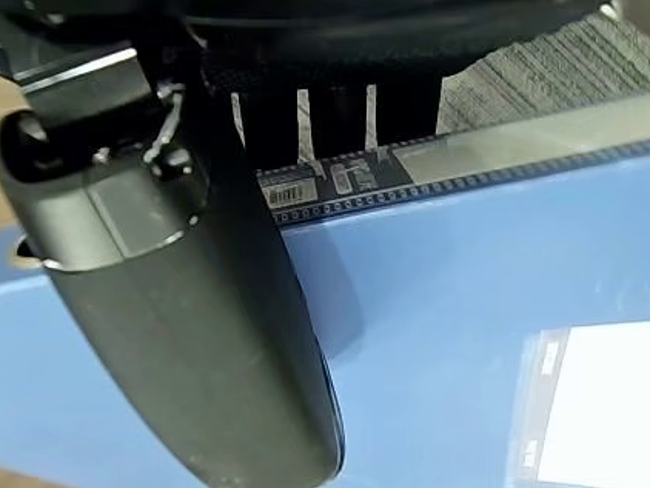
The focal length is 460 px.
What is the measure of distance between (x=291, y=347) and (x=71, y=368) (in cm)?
5.9

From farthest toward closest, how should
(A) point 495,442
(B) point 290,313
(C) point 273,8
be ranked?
(A) point 495,442
(B) point 290,313
(C) point 273,8

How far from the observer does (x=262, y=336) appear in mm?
64

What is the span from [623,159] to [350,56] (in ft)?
0.139

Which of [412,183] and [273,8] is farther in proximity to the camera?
[412,183]

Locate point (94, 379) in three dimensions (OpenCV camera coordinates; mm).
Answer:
(-51, 30, 101)

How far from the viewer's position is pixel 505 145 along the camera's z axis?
77 millimetres

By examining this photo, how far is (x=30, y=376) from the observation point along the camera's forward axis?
0.326 ft

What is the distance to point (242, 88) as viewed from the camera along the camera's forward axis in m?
0.073

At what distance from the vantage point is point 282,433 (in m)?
0.074

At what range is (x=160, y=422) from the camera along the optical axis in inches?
2.81

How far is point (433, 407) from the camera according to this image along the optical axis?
0.370 ft

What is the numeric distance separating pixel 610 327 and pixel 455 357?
1.15 inches

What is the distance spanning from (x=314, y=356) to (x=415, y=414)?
4.9 cm

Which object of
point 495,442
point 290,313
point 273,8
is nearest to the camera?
point 273,8

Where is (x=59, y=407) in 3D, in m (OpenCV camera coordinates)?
(-0.063, 0.039, 0.108)

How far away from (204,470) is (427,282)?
0.165 feet

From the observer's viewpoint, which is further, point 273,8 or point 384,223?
point 384,223

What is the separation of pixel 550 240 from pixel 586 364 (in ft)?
0.128

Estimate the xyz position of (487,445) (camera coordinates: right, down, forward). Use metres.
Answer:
(0.041, 0.051, 0.126)

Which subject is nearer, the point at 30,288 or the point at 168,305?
the point at 168,305

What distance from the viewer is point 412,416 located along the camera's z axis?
0.379 feet

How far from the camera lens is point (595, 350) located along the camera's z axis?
101 millimetres
